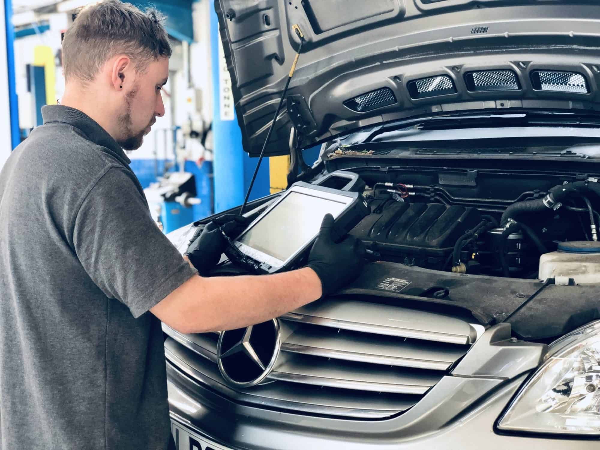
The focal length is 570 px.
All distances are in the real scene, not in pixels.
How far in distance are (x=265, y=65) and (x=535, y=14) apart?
0.99 metres

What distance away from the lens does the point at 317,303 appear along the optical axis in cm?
122

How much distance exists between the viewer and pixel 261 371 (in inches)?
47.6

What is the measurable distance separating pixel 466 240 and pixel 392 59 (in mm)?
763

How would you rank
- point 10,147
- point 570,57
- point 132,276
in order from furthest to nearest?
1. point 10,147
2. point 570,57
3. point 132,276

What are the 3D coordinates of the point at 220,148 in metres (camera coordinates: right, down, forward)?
(-0.72, -0.70, 5.18)

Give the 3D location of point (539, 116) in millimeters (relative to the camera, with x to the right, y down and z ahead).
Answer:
(780, -355, 1855)

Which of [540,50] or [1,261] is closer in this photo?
[1,261]

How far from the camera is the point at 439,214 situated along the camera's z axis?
160cm

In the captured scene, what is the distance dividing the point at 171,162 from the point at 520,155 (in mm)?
6526

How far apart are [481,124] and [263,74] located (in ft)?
2.74

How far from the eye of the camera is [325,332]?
1.21 meters

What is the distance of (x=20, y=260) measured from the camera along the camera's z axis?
3.26 feet

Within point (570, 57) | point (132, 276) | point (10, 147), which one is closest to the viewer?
point (132, 276)

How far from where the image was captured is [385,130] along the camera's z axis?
2.24 metres

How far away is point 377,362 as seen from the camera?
112 cm

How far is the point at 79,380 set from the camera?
1018 mm

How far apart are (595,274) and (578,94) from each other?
2.21ft

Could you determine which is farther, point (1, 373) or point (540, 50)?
point (540, 50)

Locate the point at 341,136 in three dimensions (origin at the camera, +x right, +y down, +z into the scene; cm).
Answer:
(17, -36, 232)

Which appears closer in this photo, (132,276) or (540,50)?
(132,276)

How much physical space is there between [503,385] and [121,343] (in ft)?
2.24

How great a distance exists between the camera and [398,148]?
202cm
